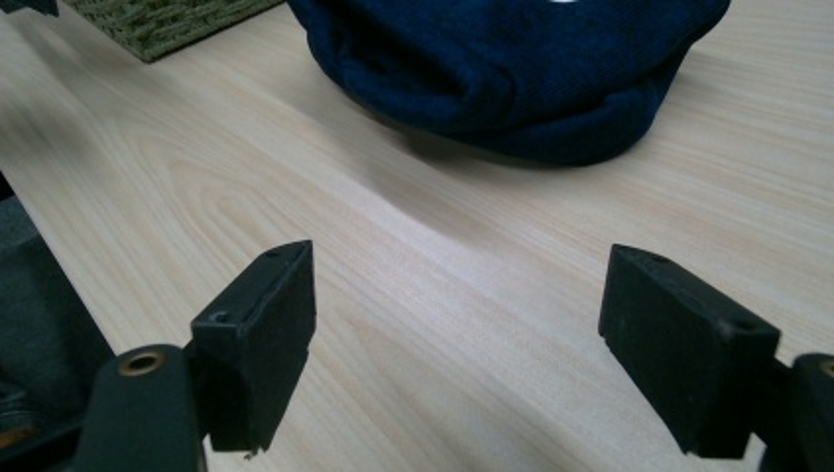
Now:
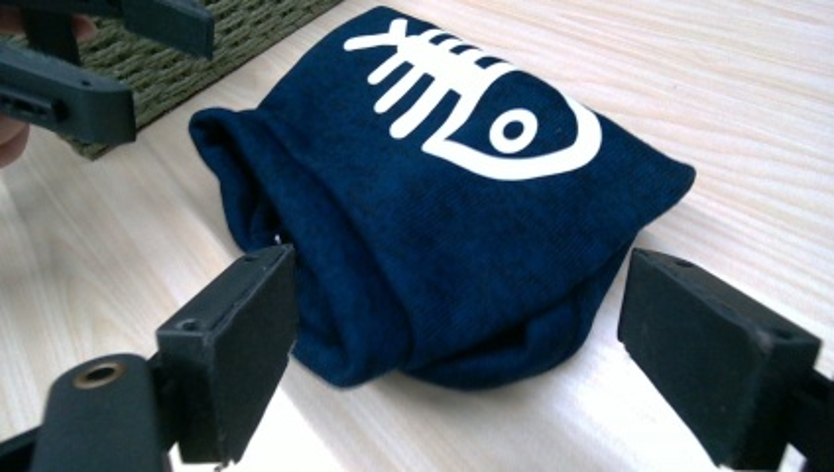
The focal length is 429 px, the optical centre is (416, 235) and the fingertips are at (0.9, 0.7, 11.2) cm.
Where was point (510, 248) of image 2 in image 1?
[585, 39]
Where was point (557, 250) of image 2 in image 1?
[626, 37]
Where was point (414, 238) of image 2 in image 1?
[501, 34]
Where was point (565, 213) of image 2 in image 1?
[629, 13]
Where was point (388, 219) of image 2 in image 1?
[477, 20]
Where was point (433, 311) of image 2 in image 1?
[528, 72]
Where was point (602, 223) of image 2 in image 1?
[660, 26]
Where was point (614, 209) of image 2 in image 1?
[669, 13]
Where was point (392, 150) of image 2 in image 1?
out of view
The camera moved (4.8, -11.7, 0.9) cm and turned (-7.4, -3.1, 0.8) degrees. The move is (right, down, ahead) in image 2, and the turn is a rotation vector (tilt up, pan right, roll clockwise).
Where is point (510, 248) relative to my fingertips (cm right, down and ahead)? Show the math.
Match in image 1: (585, 39)
Lens distortion: small
With the camera's turn undone = (585, 39) rotated by (7.4, 3.1, -0.8) degrees = (623, -41)
Parallax in y = -41 − 248 = -289 px
Pixels from centre = -41 − 235 = -276 px
Depth = (focal length × move down − pixels from centre × move ahead) / parallax = (429 × (-11.7) − (-276) × 0.9) / (-289) = (-5019.3 − (-248.4)) / (-289) = -4770.9 / (-289) = 16.5 cm
Right of the camera = (x − centre x) × depth / focal length = (510 − 416) × 16.5 / 429 = 3.6 cm
Down from the camera = (y − centre y) × depth / focal length = (248 − 235) × 16.5 / 429 = 0.5 cm
From the fingertips = (right, down, depth) − fingertips = (3.6, 0.5, 16.5) − (0.9, 0.7, 11.2) = (2.7, -0.2, 5.3) cm
Between the fingers? no
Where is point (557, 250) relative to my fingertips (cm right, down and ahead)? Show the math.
Match in image 1: (626, 37)
Lens distortion: small
With the camera's turn undone = (626, 37) rotated by (7.4, 3.1, -0.8) degrees = (669, -46)
Parallax in y = -46 − 250 = -296 px
Pixels from centre = -46 − 235 = -281 px
Depth = (focal length × move down − pixels from centre × move ahead) / parallax = (429 × (-11.7) − (-281) × 0.9) / (-296) = (-5019.3 − (-252.9)) / (-296) = -4766.4 / (-296) = 16.1 cm
Right of the camera = (x − centre x) × depth / focal length = (557 − 416) × 16.1 / 429 = 5.3 cm
Down from the camera = (y − centre y) × depth / focal length = (250 − 235) × 16.1 / 429 = 0.6 cm
From the fingertips = (right, down, depth) − fingertips = (5.3, 0.6, 16.1) − (0.9, 0.7, 11.2) = (4.4, -0.1, 4.9) cm
Between the fingers? no
